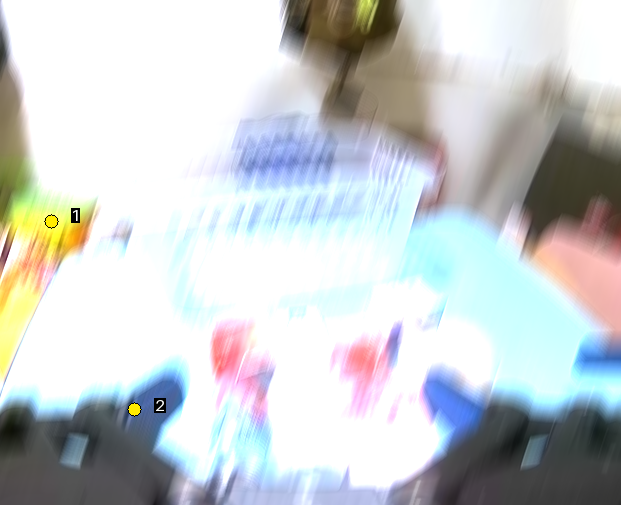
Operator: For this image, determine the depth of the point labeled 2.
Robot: 92 mm
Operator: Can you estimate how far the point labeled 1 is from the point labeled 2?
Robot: 1047 mm
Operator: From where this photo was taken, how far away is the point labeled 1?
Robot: 888 mm
